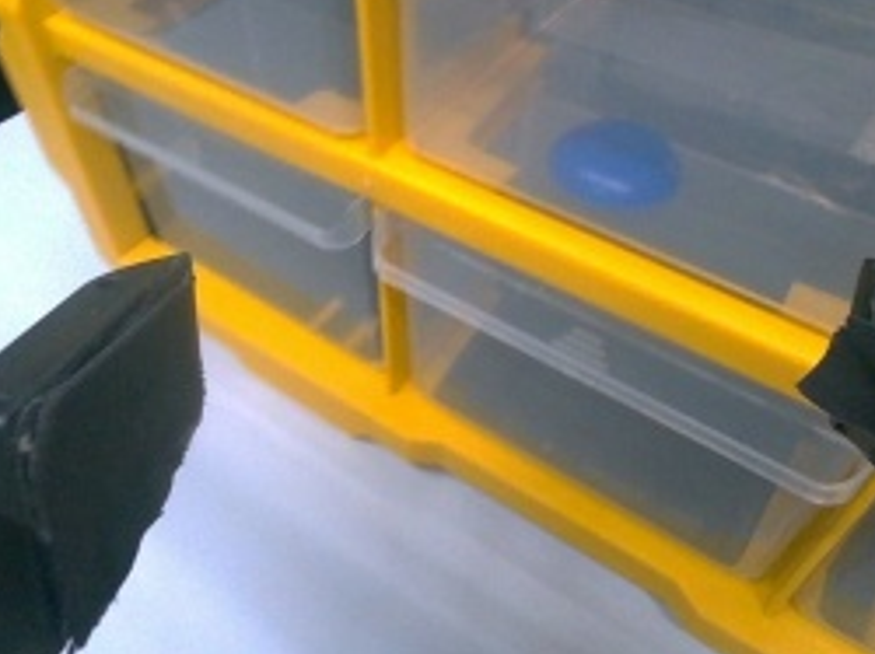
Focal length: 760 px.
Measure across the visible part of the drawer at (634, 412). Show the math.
Actual size ≈ 11.2 cm
Opposite edges: (378, 270), (815, 513)
Apparent size = √((815 - 378)² + (513 - 270)²) = 500 px
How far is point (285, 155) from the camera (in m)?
0.191
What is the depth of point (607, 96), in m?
0.134
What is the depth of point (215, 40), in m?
0.187
